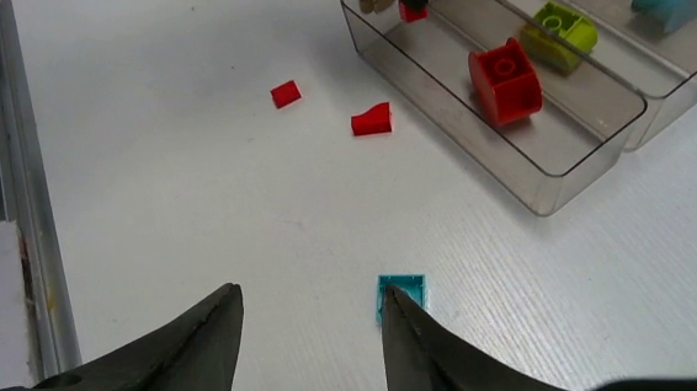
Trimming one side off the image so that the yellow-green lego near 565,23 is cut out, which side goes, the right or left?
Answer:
right
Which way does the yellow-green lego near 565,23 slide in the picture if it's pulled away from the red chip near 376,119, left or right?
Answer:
right
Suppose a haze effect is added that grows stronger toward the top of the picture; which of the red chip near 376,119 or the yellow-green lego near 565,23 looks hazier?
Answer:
the yellow-green lego
